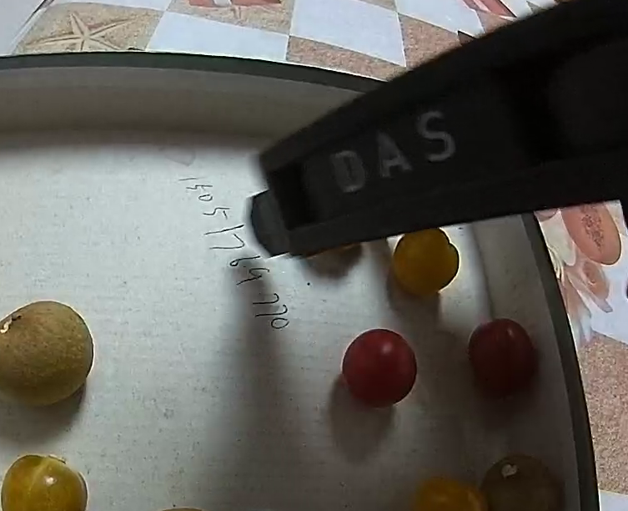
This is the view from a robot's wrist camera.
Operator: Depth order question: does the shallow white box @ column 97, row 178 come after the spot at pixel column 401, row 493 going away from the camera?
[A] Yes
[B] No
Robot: [A]
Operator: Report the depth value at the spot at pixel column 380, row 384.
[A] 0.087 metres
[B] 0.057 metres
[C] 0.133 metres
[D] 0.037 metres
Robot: [C]
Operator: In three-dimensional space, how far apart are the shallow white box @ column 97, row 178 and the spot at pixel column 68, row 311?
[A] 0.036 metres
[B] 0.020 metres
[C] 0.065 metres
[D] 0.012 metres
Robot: [C]
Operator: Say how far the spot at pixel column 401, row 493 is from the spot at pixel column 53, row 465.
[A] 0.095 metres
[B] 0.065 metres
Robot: [A]
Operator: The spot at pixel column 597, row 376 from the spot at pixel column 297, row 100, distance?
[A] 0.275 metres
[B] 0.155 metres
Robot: [B]
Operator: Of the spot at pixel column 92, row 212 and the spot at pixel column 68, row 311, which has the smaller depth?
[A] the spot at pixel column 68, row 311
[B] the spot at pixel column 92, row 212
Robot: [A]
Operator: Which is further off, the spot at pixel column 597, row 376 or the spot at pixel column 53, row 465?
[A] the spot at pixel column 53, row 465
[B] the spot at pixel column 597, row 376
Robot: [B]
